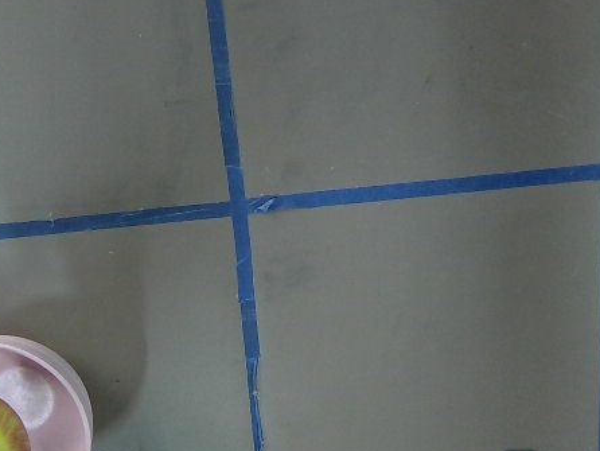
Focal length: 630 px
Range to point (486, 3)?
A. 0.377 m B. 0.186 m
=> A. 0.377 m
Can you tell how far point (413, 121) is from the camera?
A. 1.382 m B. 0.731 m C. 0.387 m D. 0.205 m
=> C. 0.387 m
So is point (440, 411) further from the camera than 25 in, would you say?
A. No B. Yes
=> A. No
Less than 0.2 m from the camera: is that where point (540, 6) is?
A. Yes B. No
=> B. No
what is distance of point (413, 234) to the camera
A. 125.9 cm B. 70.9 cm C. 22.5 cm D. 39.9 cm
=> D. 39.9 cm
